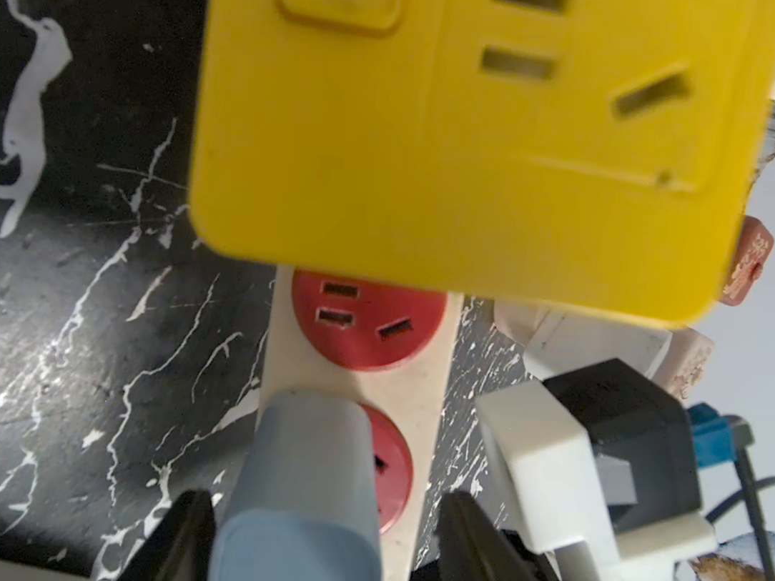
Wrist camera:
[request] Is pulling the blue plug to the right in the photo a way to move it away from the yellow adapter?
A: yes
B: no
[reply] B
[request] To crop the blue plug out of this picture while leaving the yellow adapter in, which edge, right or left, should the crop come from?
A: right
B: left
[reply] B
